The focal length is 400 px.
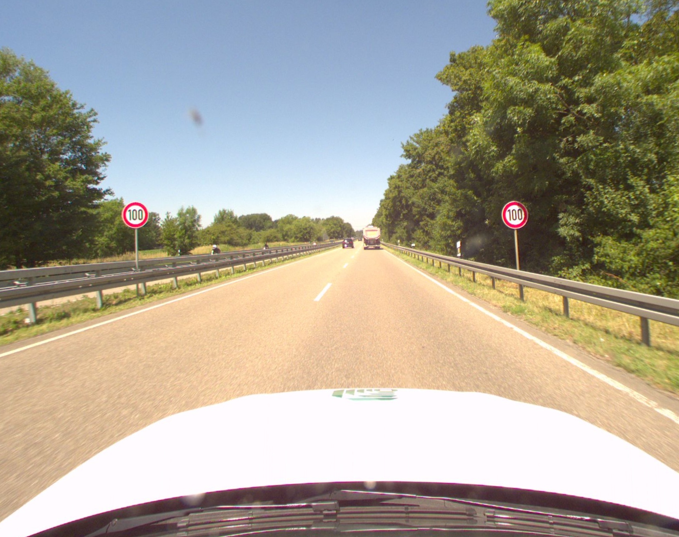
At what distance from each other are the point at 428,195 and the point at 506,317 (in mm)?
29968

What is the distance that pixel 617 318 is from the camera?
673 centimetres

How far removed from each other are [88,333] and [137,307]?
2.88m

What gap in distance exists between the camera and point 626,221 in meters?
9.17

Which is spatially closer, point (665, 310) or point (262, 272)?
point (665, 310)

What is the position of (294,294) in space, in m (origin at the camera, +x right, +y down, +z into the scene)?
(-1.24, 0.68, 11.54)

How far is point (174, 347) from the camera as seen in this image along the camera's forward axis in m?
6.02

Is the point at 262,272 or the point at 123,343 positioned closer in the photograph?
the point at 123,343

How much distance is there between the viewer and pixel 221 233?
244 ft

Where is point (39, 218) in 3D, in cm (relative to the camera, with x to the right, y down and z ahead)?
(-2140, -360, 2992)

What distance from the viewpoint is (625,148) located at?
8474 millimetres

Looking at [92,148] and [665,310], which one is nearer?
[665,310]

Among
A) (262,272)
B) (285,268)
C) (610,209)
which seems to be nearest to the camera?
(610,209)

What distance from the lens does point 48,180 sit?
27.7 meters

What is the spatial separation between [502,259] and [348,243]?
54.4 meters

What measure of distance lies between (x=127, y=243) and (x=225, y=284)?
74.4 meters

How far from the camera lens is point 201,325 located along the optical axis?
7571 mm

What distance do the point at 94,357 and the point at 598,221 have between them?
11309mm

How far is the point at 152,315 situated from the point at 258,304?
2252mm

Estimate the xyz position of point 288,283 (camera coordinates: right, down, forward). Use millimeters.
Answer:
(-1745, 476, 14330)

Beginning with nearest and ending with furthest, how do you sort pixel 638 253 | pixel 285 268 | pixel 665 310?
pixel 665 310
pixel 638 253
pixel 285 268

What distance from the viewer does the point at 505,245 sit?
50.6 feet

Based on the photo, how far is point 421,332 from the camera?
6.56 metres
